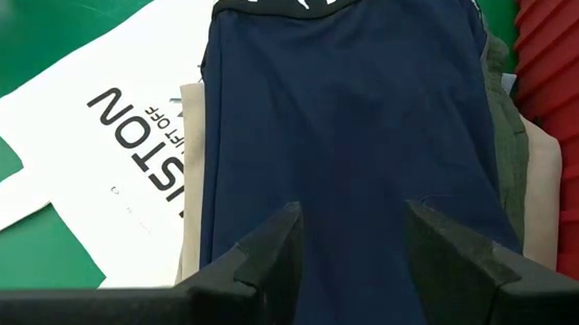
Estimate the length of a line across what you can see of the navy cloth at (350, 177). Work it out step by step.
True size ≈ 18.1 cm
Edges: (205, 197), (494, 158)
Size in pixels = √((494 - 205)² + (197 - 158)²) = 292 px
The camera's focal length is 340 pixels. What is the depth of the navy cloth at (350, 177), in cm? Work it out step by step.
Distance = focal length × true size / size in pixels = 340 × 18.1 / 292 = 21.1 cm
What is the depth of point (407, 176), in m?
0.21
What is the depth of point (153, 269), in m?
0.28
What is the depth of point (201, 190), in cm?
24.7
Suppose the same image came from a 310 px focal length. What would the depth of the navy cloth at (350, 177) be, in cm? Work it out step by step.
Distance = focal length × true size / size in pixels = 310 × 18.1 / 292 = 19.2 cm
